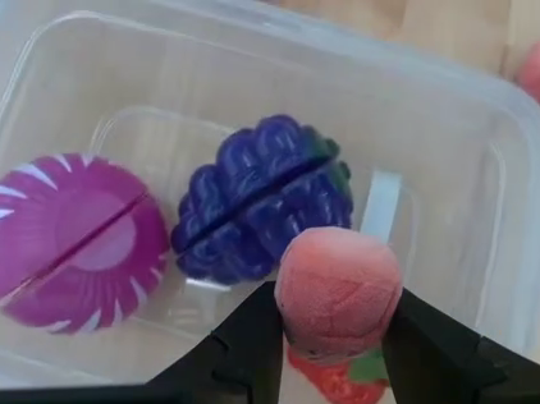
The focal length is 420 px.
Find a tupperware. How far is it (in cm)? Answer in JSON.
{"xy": [527, 141], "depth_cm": 12.2}
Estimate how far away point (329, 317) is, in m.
0.086
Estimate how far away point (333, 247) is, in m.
0.087
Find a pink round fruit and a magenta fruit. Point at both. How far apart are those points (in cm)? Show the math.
Pink round fruit: pixel (338, 292), depth ≈ 8.4 cm
Magenta fruit: pixel (67, 243), depth ≈ 11.1 cm
Difference in the image plane ≈ 7.1 cm
Depth difference = 11.1 − 8.4 = 2.7 cm
Total distance = √(difference in the image plane² + depth difference²) = √(7.1² + 2.7²) = 7.6 cm
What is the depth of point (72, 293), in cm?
11.2
